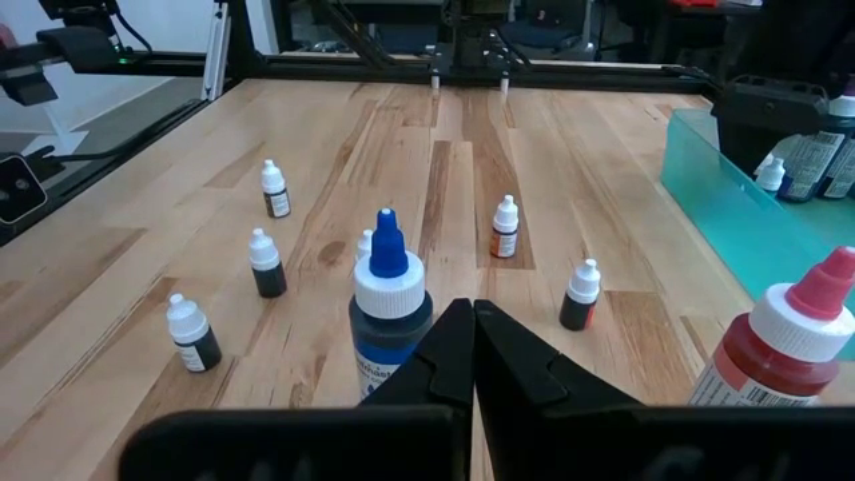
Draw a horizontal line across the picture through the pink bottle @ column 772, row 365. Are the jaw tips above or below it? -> Above
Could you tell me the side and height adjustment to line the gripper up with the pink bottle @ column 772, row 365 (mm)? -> right: 111, then down: 40
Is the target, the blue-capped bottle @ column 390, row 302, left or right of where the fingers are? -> left
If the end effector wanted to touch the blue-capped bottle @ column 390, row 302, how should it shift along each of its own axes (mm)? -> left: 27, then down: 23, then forward: 49
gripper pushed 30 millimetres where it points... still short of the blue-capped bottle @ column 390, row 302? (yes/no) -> Yes
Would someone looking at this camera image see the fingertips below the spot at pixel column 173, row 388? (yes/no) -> No
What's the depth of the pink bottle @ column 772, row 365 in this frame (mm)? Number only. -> 155
